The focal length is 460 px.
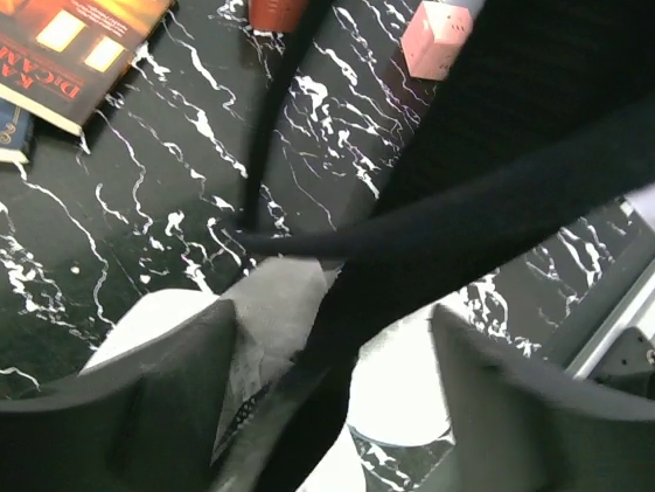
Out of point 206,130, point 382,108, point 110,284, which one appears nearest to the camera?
point 110,284

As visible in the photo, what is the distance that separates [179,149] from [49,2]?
0.155 metres

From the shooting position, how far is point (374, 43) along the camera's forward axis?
53.4cm

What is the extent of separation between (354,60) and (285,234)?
238 mm

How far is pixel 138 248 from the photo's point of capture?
1.177 feet

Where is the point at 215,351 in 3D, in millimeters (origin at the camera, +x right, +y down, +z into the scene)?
(-31, 29, 125)

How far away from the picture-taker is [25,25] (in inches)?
14.48

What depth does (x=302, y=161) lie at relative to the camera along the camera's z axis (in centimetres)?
43.7

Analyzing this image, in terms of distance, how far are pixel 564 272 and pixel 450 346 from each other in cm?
42.2

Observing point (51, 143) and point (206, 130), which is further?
point (206, 130)

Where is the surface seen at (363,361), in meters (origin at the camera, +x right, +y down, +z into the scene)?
(0.029, 0.092, 0.362)

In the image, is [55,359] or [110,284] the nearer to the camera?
[55,359]

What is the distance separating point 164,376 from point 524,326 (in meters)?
0.420

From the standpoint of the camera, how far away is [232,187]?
0.404m

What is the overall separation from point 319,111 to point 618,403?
43.2 centimetres

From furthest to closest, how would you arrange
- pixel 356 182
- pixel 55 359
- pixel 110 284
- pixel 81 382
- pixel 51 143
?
pixel 356 182 > pixel 51 143 > pixel 110 284 > pixel 55 359 > pixel 81 382

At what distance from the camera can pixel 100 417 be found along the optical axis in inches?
2.59

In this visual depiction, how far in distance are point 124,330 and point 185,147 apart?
0.184 m

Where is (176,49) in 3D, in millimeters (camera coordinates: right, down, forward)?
(-145, -190, 446)

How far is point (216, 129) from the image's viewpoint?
423mm

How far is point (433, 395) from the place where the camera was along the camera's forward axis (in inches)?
14.49

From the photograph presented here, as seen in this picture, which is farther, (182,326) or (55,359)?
(55,359)

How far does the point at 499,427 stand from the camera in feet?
0.280
